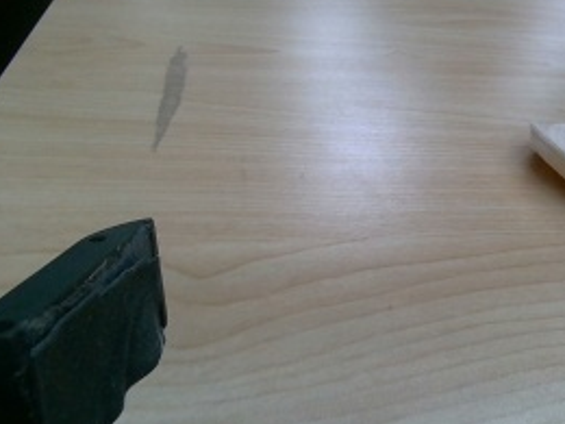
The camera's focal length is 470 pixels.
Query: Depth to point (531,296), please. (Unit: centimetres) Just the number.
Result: 14.9
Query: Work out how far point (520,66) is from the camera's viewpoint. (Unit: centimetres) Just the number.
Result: 28.1
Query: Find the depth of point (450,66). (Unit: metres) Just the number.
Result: 0.273
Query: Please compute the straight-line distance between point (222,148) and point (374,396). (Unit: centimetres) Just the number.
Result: 11.7
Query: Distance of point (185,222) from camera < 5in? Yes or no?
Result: no
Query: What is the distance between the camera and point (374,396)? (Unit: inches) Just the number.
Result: 4.8
